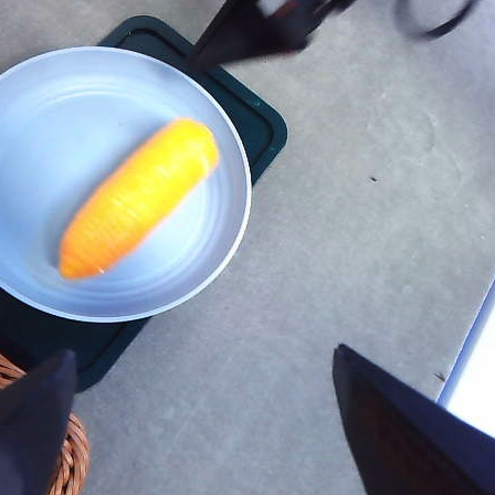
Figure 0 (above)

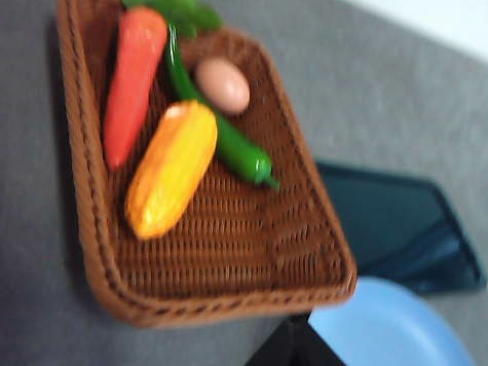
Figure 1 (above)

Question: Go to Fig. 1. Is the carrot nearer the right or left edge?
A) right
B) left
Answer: B) left

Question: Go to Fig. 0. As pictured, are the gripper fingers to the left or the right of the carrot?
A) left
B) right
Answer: B) right

